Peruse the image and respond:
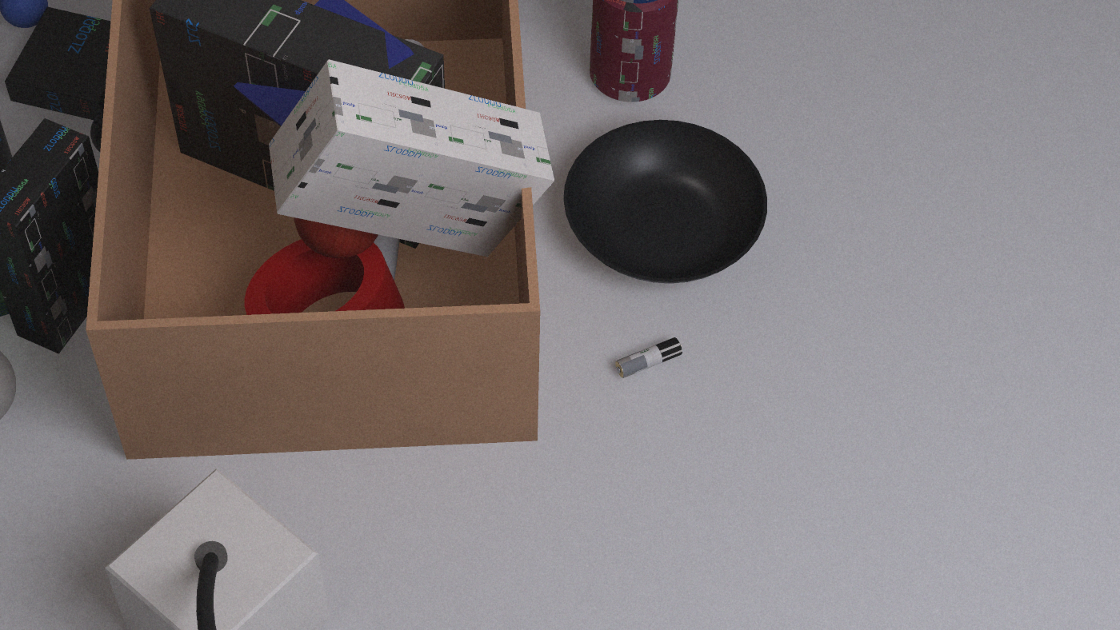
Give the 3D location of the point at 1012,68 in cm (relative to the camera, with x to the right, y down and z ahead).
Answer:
(38.1, -20.8, 169.8)

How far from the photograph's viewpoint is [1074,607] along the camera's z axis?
1.417m

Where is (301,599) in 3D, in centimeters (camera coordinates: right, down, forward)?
(-17.2, 18.9, 133.7)

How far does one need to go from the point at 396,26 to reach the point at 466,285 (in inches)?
10.15

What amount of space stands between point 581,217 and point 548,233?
0.108 feet

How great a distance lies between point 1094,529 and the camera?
1.452 m

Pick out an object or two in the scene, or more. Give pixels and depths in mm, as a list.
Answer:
- battery (649, 357): 1511 mm

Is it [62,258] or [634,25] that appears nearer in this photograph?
[62,258]

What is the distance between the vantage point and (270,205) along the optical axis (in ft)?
5.240

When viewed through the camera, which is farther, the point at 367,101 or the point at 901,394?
the point at 901,394

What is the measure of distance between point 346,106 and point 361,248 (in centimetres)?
14.9

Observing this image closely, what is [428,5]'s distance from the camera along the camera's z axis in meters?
1.661

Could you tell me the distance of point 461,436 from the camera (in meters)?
1.472

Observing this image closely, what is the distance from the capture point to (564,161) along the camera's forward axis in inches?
64.25

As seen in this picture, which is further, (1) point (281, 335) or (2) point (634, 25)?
(2) point (634, 25)

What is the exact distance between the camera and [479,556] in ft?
4.691

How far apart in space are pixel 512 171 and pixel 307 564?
0.301 metres

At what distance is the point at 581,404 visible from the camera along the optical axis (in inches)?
59.14
